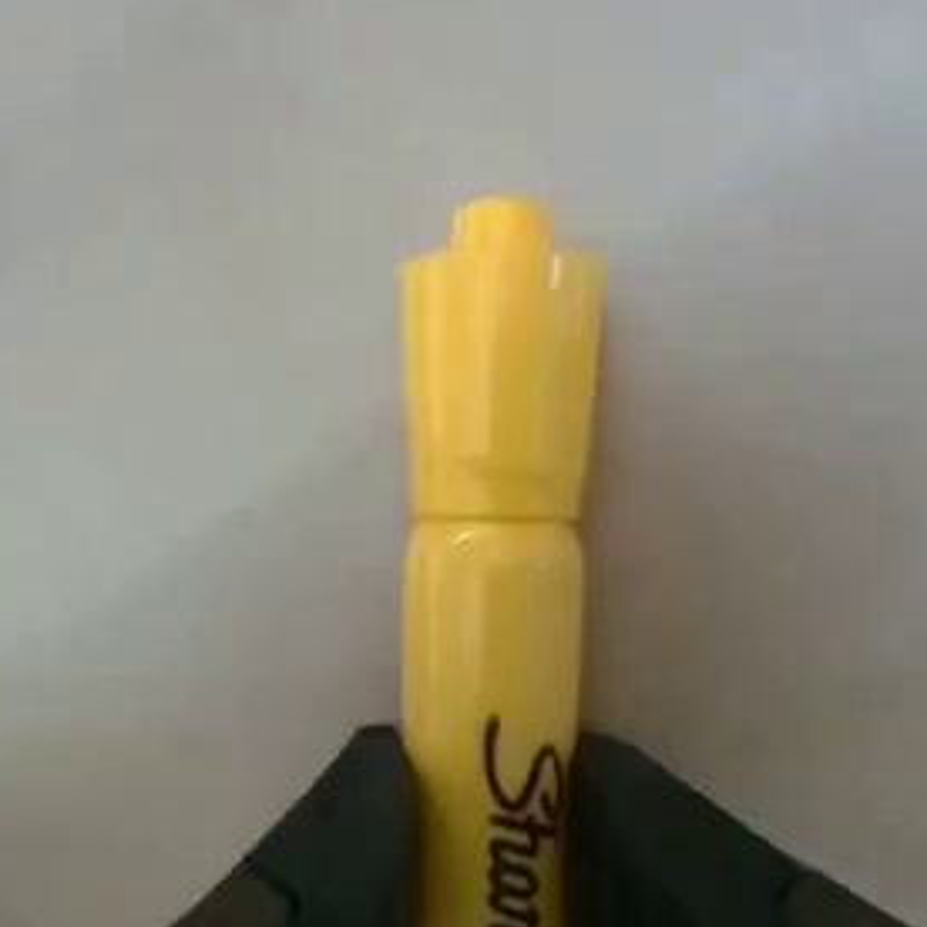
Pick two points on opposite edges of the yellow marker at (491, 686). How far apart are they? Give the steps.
Real size ≈ 1.5 cm
Edges: (404, 686), (576, 687)
Size in pixels = √((576 − 404)² + (687 − 686)²) = 172 px
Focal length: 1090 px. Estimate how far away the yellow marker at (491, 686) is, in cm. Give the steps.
Distance from the camera = focal length × real size ÷ size in pixels = 1090 × 1.5 ÷ 172 = 9.5 cm
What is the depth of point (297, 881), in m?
0.070
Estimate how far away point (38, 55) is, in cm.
11.6
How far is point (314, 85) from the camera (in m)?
0.108
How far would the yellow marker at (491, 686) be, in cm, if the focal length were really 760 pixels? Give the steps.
Distance from the camera = focal length × real size ÷ size in pixels = 760 × 1.5 ÷ 172 = 6.6 cm
